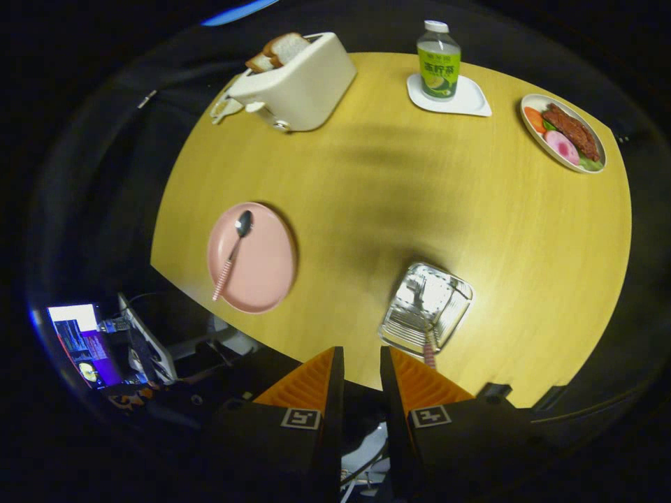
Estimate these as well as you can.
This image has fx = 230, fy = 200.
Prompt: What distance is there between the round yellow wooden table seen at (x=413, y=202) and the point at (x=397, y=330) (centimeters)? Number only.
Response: 21.2

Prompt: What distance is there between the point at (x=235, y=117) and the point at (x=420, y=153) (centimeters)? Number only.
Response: 47.3

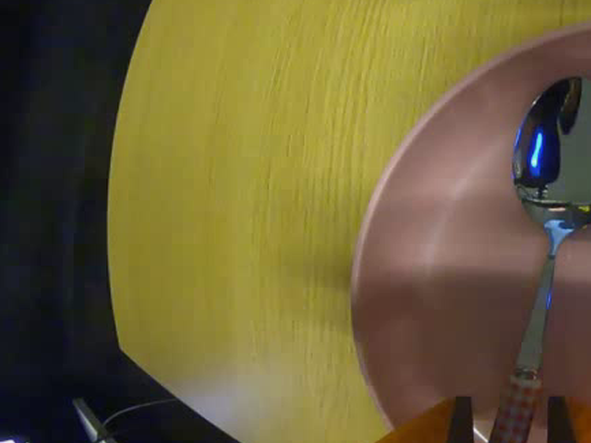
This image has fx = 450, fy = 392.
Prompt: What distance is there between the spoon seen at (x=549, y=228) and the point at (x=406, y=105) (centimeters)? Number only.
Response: 8.7

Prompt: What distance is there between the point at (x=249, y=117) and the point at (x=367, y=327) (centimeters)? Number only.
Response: 15.9

